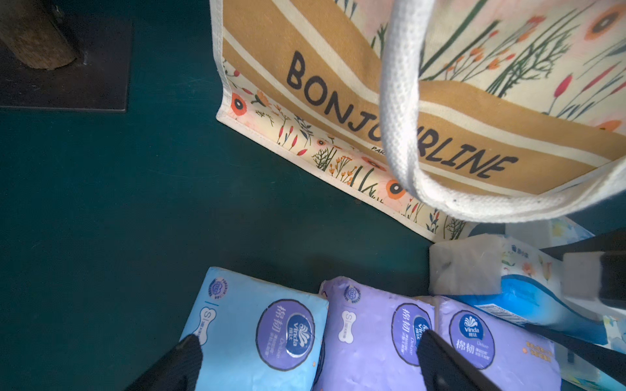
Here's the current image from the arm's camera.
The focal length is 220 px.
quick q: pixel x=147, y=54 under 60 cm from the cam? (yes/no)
Yes
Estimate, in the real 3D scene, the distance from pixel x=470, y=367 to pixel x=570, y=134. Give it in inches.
6.9 in
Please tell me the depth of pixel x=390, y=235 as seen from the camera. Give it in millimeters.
276 mm
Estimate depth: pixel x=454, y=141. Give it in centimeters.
16.7 cm
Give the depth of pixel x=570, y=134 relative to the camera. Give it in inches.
5.9 in
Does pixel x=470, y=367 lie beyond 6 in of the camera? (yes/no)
No
